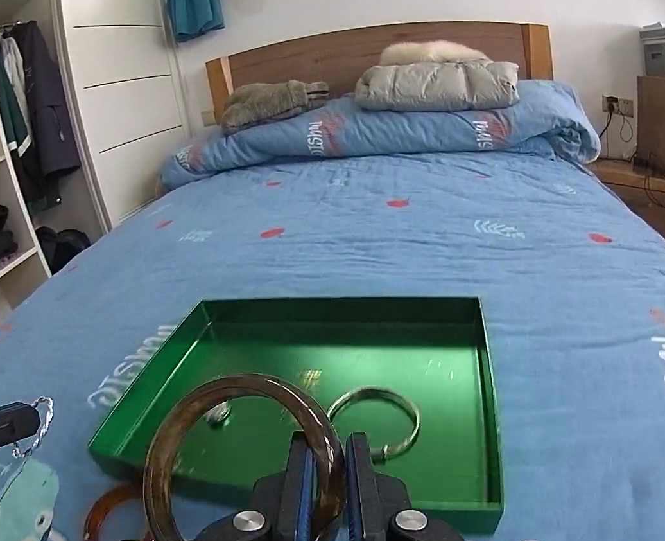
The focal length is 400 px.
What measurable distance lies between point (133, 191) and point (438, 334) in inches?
63.77

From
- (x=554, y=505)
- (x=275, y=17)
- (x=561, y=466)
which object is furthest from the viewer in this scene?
(x=275, y=17)

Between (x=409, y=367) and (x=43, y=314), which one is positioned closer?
(x=409, y=367)

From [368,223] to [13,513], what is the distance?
0.648 meters

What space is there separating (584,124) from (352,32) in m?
1.026

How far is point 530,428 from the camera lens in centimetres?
24.9

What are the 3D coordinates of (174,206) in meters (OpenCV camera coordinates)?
(-0.461, -0.202, 1.099)

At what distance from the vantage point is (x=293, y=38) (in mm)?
1633

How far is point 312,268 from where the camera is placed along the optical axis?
0.548 metres

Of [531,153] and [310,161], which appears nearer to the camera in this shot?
[531,153]

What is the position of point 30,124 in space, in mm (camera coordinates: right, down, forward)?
(-1143, -628, 1128)

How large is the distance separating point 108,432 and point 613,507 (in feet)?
1.258

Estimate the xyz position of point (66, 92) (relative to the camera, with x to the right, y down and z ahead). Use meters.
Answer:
(-1.042, -0.770, 1.212)

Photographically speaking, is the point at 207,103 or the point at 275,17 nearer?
the point at 275,17

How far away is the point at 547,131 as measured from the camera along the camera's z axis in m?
1.104

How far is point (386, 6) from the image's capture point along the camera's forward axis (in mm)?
1471

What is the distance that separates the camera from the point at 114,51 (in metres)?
1.385

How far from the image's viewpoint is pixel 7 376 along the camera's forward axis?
1.412 feet

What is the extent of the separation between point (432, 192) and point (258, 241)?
392 millimetres

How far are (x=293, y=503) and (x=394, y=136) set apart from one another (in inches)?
49.75

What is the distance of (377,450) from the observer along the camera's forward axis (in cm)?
25.4

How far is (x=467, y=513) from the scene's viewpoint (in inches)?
6.83

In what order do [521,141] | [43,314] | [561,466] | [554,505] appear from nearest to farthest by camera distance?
[554,505] < [561,466] < [43,314] < [521,141]
